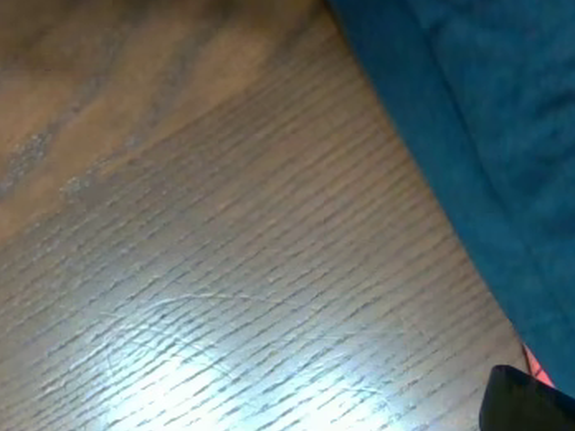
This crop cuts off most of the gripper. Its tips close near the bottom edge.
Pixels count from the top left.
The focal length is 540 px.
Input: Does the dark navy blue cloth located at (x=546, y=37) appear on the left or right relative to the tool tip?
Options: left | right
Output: right
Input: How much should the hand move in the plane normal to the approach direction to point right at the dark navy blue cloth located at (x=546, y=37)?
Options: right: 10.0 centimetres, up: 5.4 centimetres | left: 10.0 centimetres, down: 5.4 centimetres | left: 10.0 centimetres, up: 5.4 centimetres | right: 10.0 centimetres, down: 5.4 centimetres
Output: right: 10.0 centimetres, up: 5.4 centimetres
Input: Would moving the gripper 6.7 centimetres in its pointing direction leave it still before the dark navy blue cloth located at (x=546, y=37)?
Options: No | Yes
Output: Yes
